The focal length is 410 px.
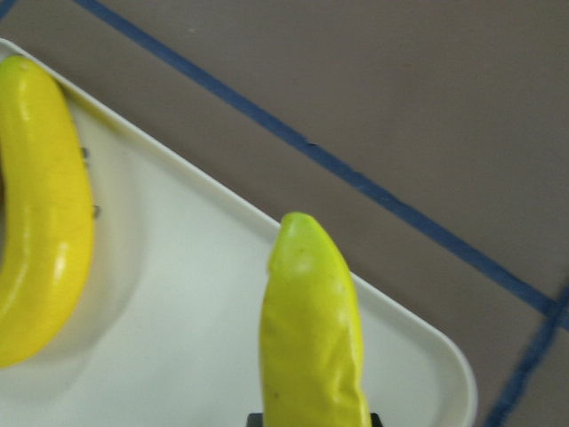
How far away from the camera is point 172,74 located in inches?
11.02

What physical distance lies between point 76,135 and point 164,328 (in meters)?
0.130

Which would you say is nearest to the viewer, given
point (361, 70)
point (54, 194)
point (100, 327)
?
point (54, 194)

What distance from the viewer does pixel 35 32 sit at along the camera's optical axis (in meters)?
0.290

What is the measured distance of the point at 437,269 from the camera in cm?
24.9

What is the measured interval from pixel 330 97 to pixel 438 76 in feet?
0.237

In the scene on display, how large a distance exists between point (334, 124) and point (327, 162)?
0.086ft

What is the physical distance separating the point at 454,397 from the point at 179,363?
0.525ft

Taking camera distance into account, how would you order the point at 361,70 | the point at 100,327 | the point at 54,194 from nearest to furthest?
1. the point at 54,194
2. the point at 100,327
3. the point at 361,70

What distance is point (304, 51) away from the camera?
27.9 cm

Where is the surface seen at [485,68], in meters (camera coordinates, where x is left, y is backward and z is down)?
(-0.132, -0.270, -0.097)

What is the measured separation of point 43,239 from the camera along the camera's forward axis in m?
0.221

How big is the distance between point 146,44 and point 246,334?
0.205m

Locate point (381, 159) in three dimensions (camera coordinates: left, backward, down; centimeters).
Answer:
(-6.2, -26.2, -3.6)

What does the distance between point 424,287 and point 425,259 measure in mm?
17

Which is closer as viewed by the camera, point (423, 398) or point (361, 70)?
point (423, 398)

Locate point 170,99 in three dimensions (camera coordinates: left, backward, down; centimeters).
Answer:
(7.7, -27.7, -7.8)

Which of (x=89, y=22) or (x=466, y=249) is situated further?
(x=89, y=22)

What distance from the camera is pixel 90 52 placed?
286 mm

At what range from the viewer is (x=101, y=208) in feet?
0.862

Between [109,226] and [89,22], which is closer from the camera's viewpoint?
[109,226]

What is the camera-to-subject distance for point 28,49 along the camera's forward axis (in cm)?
28.8

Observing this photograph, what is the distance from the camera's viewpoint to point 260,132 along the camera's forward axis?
27.0cm
